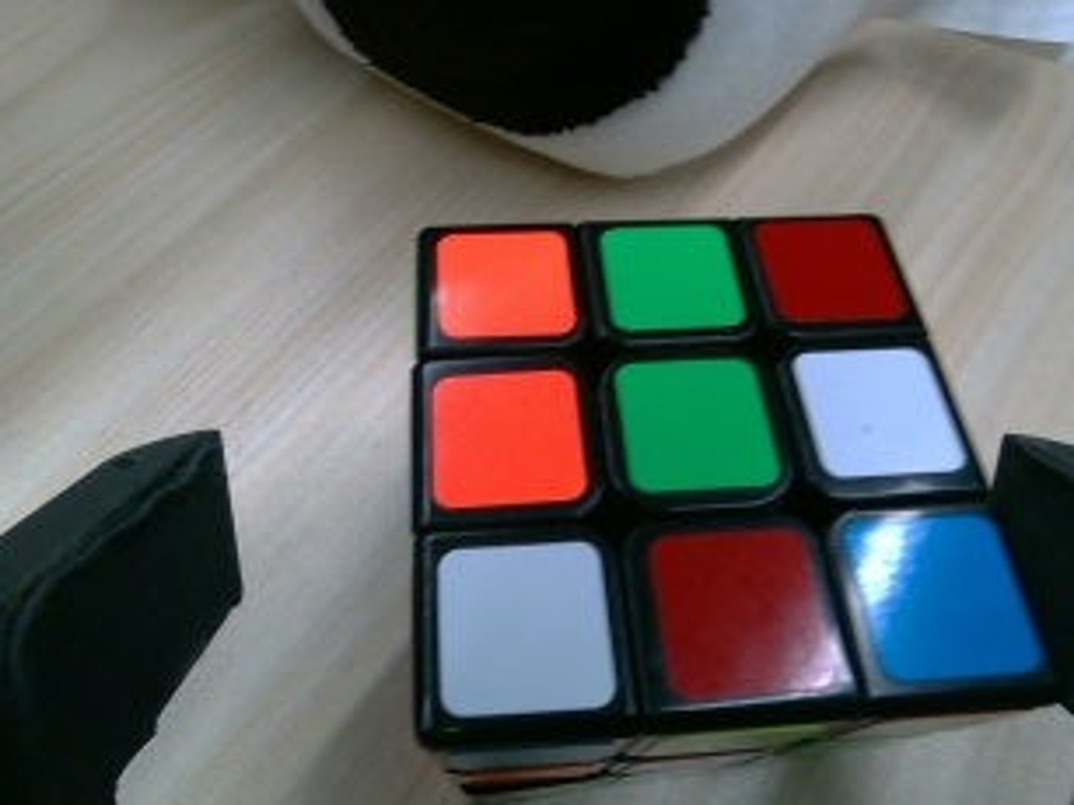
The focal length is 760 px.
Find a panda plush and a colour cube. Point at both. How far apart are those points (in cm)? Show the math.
Panda plush: pixel (620, 82), depth ≈ 13.2 cm
Colour cube: pixel (718, 586), depth ≈ 6.5 cm
Gap in the image plane ≈ 7.3 cm
Depth gap = 13.2 − 6.5 = 6.7 cm
Straight-line distance = √(gap in the image plane² + depth gap²) = √(7.3² + 6.7²) = 9.9 cm
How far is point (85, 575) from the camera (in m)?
0.063
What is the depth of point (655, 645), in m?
0.066
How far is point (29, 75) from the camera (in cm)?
18.5
